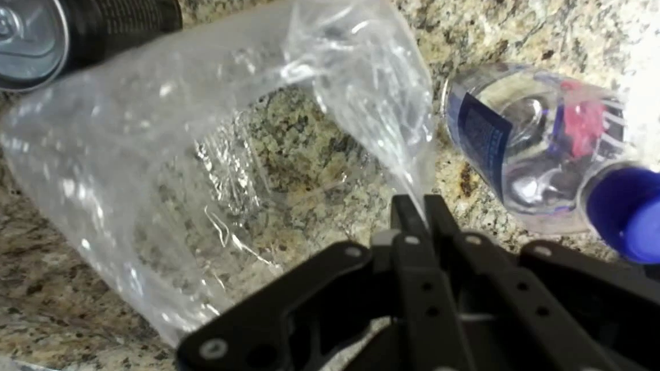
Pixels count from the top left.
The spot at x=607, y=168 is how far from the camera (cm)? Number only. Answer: 14.5
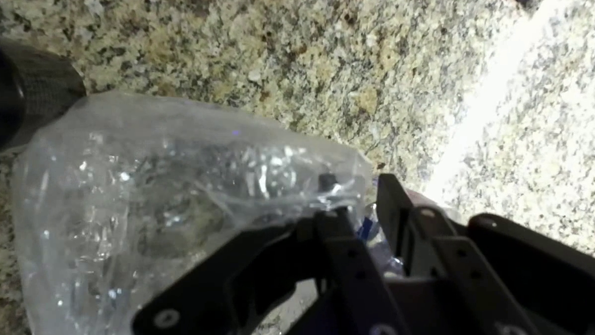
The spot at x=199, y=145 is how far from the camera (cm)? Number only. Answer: 26.7
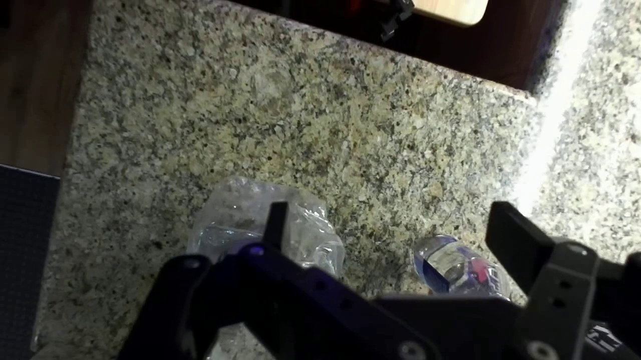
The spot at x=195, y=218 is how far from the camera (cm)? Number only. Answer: 47.5
